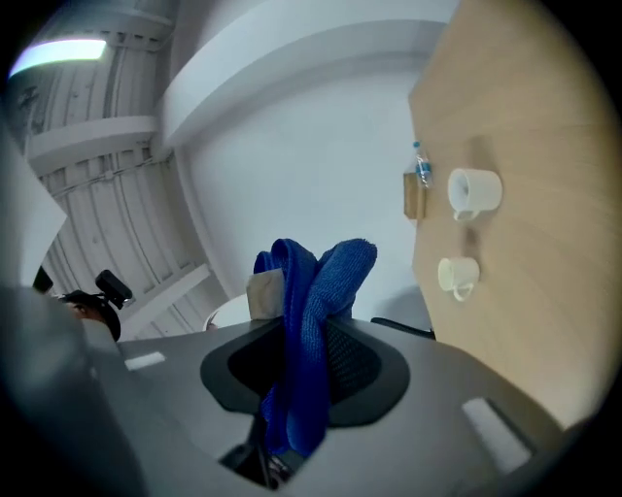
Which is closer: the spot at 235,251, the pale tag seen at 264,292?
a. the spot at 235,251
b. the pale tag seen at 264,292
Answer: b
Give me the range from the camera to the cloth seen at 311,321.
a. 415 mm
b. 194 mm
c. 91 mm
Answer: c
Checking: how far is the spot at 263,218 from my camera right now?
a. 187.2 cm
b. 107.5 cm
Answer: b
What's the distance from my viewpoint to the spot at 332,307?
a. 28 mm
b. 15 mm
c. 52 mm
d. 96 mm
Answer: d
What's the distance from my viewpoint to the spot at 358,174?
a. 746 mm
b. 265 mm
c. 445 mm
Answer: a
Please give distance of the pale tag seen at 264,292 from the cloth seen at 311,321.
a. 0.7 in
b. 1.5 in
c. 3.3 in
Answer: b
